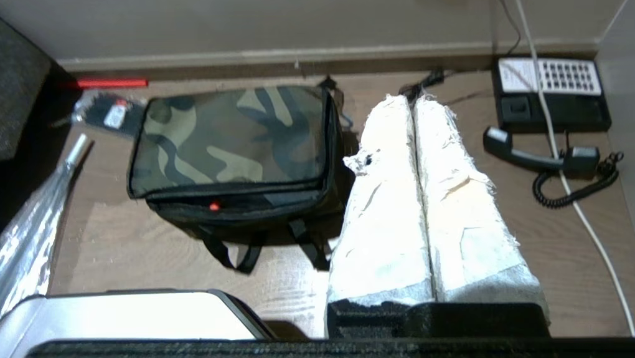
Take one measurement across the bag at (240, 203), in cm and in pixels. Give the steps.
Actual size ≈ 32.9 cm
Edge pixels: (235, 90), (244, 273)
Size in the image = √((244 − 235)² + (273 − 90)²) = 183 px
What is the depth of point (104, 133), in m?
0.885
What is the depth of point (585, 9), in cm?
75.2
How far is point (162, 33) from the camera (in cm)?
81.5
